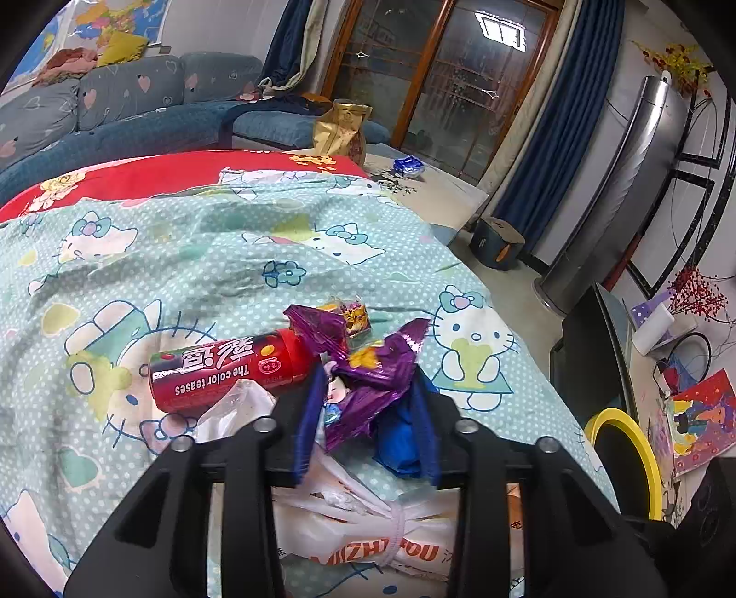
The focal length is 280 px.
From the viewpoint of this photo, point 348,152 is 83 cm away.
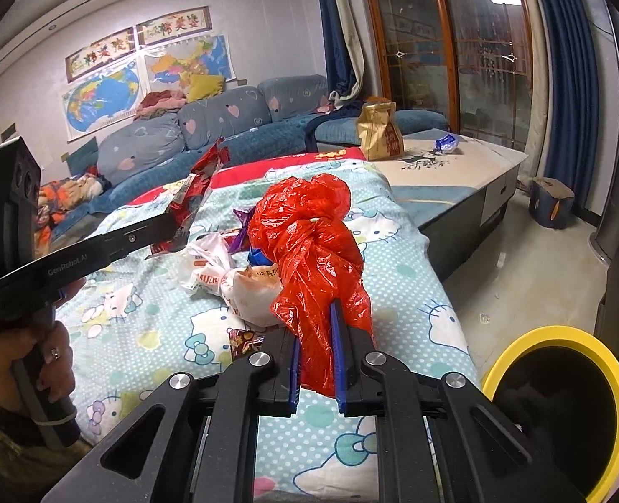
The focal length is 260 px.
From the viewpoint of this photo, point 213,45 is 212 cm away.
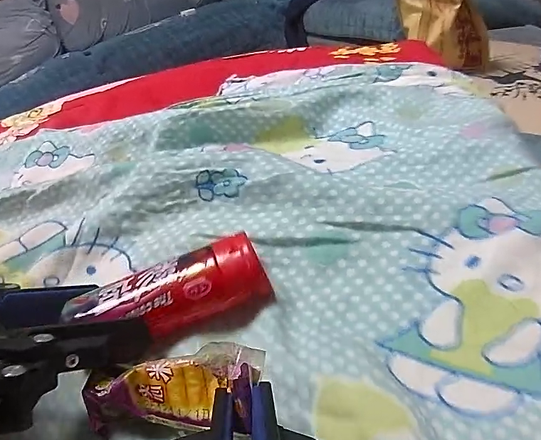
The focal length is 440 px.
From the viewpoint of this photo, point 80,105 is 58 cm away.
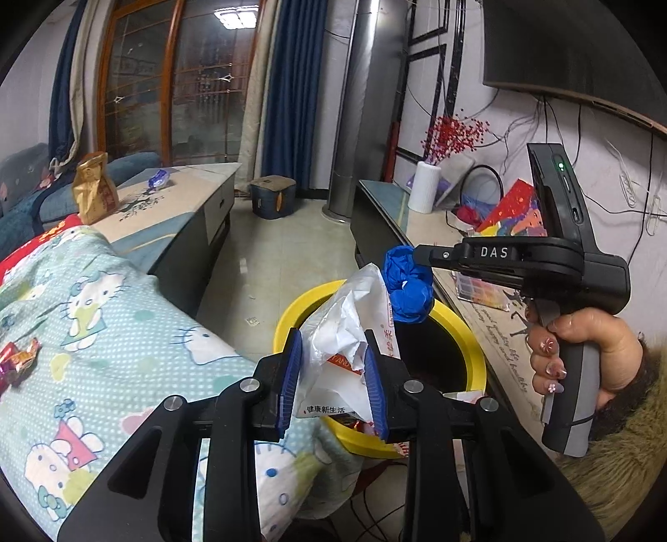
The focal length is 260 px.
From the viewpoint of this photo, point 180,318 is 23 cm away.
